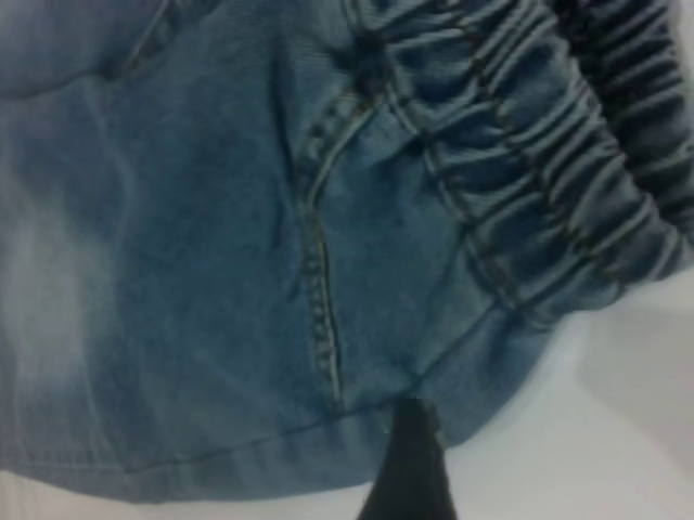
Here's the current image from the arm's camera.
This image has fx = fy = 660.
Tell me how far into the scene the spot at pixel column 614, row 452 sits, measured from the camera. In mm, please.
It's roughly 174 mm from the lens.
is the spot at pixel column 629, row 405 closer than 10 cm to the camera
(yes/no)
no
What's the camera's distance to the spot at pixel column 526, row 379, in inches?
Depth: 7.6 in.
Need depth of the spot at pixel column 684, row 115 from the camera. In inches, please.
Its depth is about 6.2 in.
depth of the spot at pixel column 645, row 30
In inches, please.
It's roughly 6.2 in from the lens.
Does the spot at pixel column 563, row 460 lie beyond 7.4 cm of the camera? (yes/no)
yes
